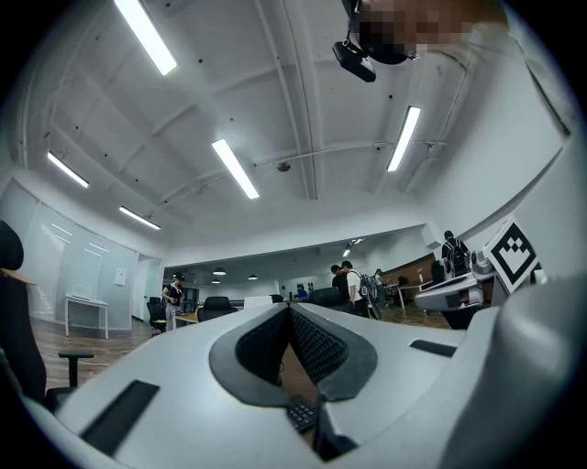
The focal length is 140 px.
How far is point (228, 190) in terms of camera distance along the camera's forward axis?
342.4 centimetres

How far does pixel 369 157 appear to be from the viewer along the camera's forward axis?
2.573 metres

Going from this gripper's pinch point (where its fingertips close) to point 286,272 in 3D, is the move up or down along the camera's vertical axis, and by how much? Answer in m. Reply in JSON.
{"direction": "down", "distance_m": 1.469}

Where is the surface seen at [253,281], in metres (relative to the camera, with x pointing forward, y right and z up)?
(5.361, -1.550, -1.924)

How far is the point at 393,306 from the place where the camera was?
171.75 inches

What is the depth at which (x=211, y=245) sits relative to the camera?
3.815 metres

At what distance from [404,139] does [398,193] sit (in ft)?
7.076

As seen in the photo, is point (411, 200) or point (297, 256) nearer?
point (411, 200)

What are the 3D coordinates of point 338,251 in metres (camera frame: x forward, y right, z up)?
(5.395, 1.910, -0.682)

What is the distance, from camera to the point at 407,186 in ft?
9.848

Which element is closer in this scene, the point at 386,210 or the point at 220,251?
the point at 386,210

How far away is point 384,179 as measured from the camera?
2902 millimetres

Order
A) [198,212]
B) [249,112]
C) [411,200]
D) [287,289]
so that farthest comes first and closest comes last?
[287,289] > [198,212] > [411,200] > [249,112]

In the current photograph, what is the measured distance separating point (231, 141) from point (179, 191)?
222.3 cm

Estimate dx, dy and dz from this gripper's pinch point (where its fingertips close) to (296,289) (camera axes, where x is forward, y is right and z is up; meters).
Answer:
(5.060, 0.189, -2.074)

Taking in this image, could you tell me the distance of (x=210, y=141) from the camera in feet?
6.987

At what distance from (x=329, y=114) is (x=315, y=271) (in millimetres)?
4896

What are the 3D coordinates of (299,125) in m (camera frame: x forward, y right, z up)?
(1.959, 0.131, 1.826)

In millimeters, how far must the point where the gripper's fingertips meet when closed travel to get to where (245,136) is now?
2907

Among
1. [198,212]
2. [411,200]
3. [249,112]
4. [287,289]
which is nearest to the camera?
[249,112]

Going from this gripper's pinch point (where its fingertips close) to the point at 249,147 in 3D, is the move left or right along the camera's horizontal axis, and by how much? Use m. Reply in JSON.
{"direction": "left", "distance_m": 0.821}

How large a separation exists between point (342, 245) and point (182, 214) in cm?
605.8

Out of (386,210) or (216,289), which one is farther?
(216,289)

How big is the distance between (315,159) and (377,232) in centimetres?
219.7

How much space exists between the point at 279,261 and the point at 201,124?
5.018m

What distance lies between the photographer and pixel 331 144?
2351mm

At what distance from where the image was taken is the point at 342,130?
2.086 m
